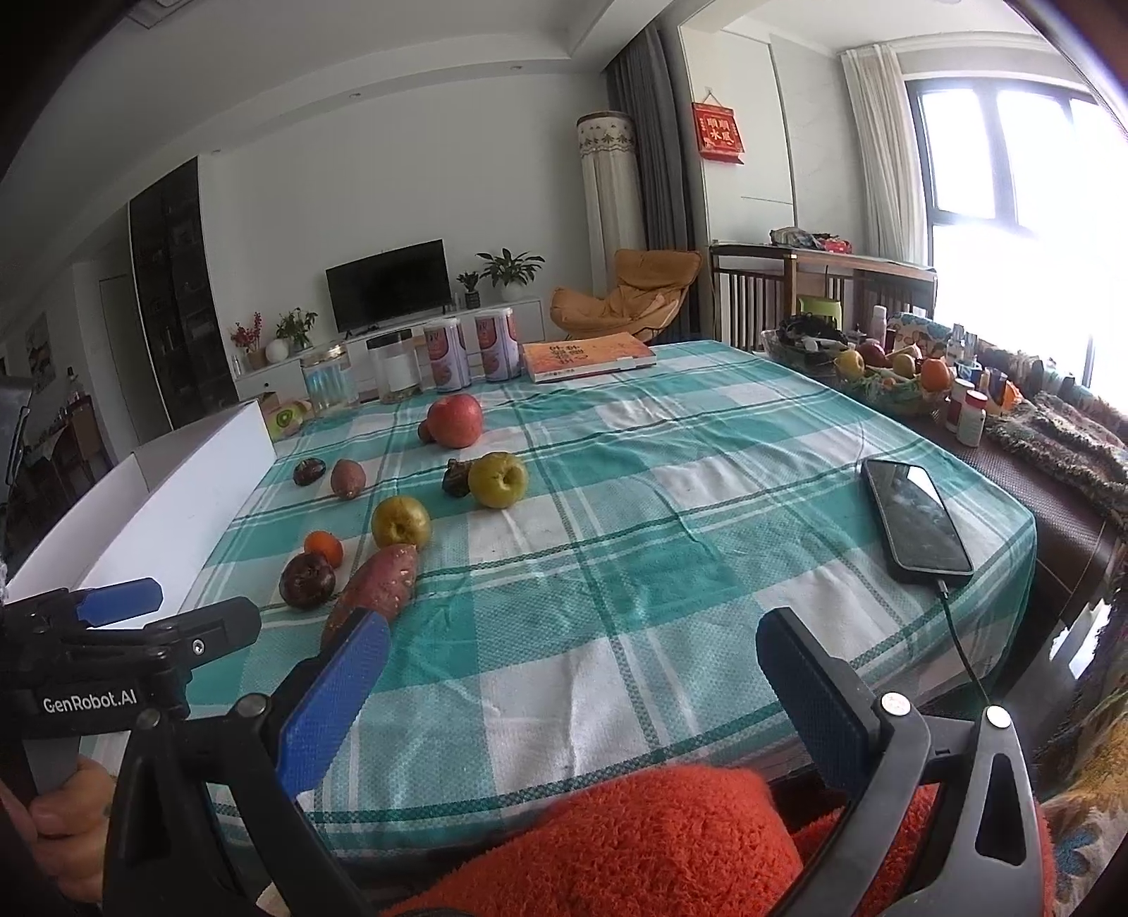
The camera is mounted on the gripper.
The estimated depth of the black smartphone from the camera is 25 centimeters.
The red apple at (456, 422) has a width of 7 centimeters.
